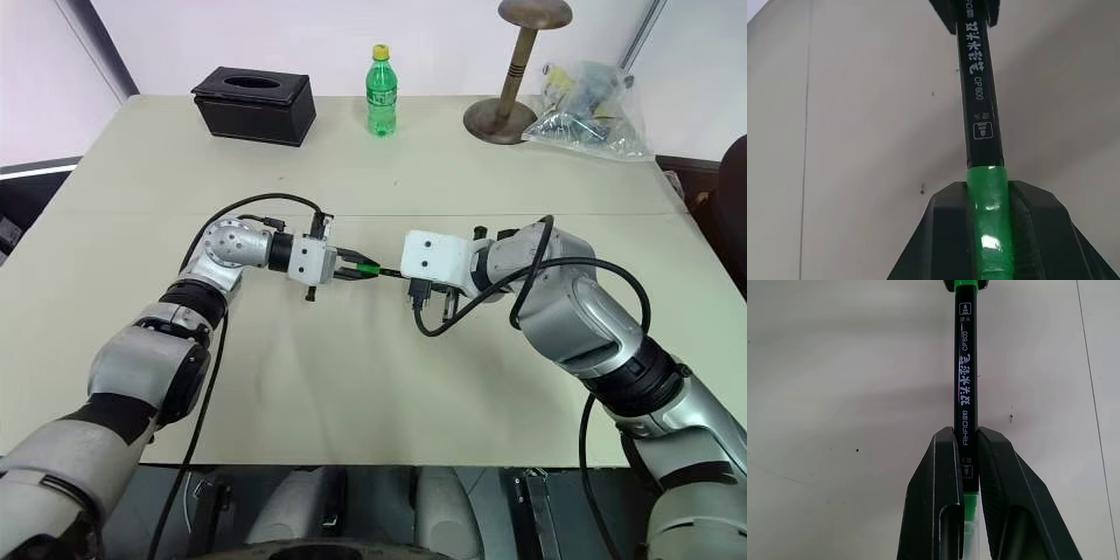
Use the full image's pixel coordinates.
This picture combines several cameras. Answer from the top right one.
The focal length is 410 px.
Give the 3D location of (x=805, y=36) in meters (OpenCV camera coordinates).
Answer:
(-0.140, -0.113, 0.454)

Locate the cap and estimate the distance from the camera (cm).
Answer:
(991,238), 8.8 cm

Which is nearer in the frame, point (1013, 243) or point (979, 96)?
point (1013, 243)

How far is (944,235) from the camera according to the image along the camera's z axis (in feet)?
0.240

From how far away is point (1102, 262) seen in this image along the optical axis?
0.220 feet

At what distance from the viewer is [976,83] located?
0.364ft

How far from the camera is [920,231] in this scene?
7.8 cm

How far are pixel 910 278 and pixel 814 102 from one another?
1.032ft

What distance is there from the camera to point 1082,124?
16.7cm

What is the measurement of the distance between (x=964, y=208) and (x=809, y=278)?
201 mm

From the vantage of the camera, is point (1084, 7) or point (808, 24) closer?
point (1084, 7)

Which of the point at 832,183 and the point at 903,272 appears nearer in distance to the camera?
the point at 903,272

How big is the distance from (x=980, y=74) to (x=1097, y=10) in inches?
4.37

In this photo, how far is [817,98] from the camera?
36.0 centimetres

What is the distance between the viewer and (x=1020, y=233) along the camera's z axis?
0.082m

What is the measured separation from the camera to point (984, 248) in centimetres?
8.7

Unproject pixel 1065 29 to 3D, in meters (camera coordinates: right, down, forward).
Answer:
(0.065, -0.054, 0.199)

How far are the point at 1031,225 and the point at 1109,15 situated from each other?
14.7 cm
